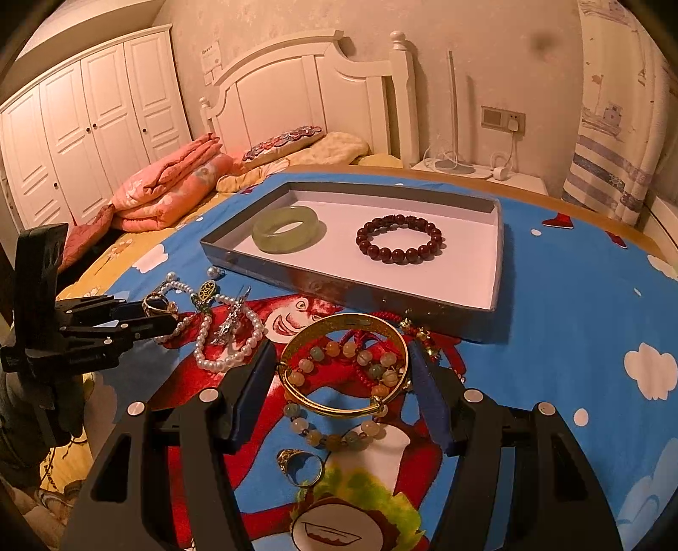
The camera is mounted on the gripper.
[request] Estimate the camera's range to pixel 345,287.
[reply] 18.5 centimeters
[request] Check whether pixel 388,174 lies at a greater depth than pixel 455,328. (yes/no)
[reply] Yes
[request] Given pixel 369,488 and pixel 239,128, return the one closer to the camera.
[reply] Pixel 369,488
[request] From the camera's point of view, is pixel 188,192 more than 48 centimeters away? (yes/no)
[reply] Yes
[request] How far back from the lens is pixel 466,240?
[reply] 24.2 centimeters
